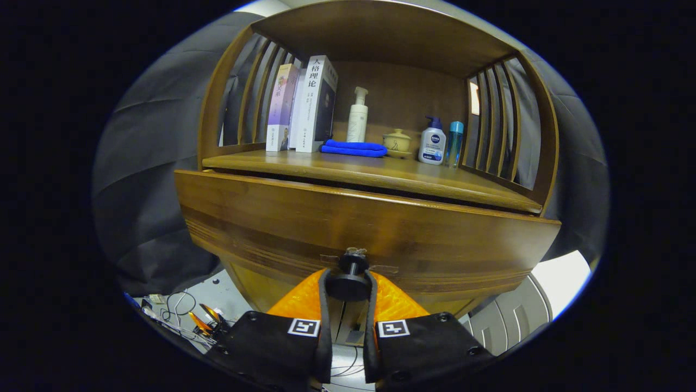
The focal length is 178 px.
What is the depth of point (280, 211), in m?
0.140
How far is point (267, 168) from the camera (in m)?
0.187
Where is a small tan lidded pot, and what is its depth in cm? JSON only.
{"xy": [397, 143], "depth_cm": 39.3}
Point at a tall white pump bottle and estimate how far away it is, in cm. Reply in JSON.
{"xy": [358, 117], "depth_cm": 37.1}
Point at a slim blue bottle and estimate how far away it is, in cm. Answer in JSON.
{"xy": [454, 143], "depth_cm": 37.5}
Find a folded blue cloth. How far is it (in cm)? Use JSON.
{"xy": [353, 148], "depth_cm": 35.1}
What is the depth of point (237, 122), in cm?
26.8
